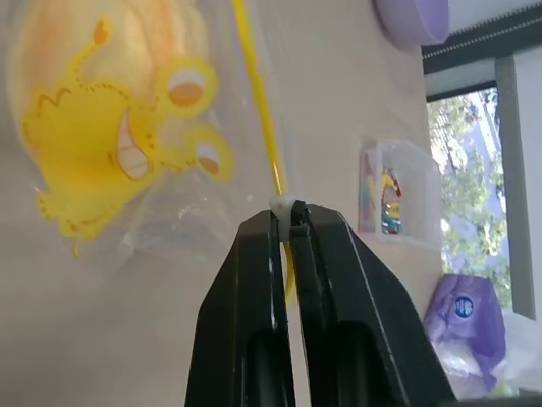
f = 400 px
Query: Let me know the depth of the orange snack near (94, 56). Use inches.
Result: 5.0 inches.
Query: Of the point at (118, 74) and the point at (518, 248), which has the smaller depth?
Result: The point at (118, 74).
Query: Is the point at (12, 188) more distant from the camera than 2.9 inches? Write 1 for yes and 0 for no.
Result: 1
